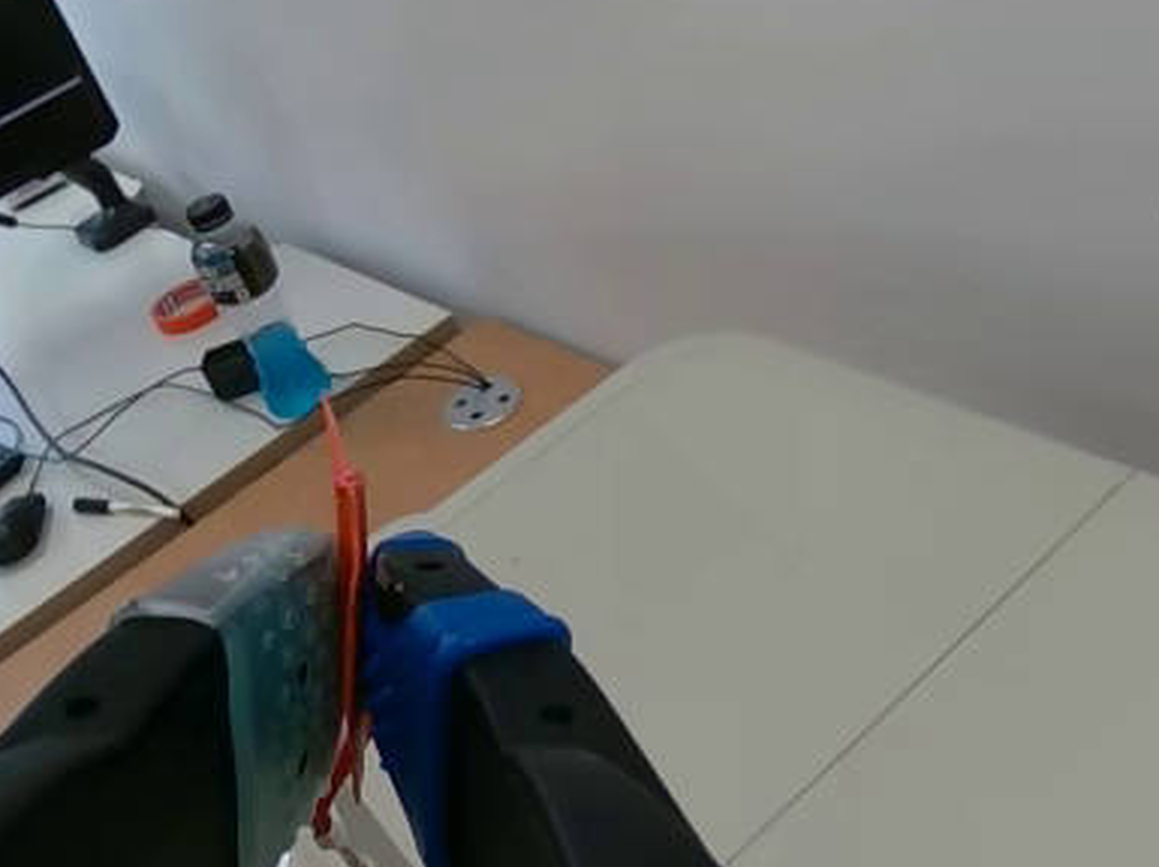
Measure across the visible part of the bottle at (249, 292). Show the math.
Real span ≈ 22.6 cm
Edges: (202, 197), (308, 410)
Span in pixels = sqrt((308 - 202)^2 + (410 - 197)^2) = 238 px
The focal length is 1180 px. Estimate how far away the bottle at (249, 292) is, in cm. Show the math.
Distance = focal length * real span / span in pixels = 1180 * 22.6 / 238 = 112.1 cm
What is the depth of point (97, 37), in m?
1.587
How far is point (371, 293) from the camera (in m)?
1.303
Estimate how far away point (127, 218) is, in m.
1.658
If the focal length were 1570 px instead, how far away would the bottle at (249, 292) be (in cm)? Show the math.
Distance = focal length * real span / span in pixels = 1570 * 22.6 / 238 = 149.1 cm
